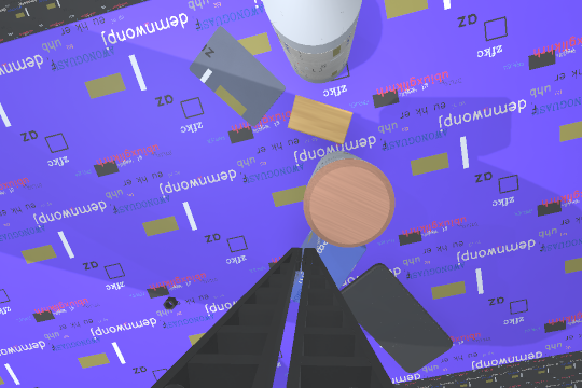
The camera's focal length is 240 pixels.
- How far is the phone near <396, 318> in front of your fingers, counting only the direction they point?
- It's 12.6 cm.
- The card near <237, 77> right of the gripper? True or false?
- False.
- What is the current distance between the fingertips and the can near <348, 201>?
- The fingertips are 4.0 cm from the can near <348, 201>.
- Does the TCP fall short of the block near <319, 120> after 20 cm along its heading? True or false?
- False.
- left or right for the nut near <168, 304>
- Left, as far as I can tell.
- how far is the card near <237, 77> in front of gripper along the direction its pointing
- About 13.6 cm along the axis.
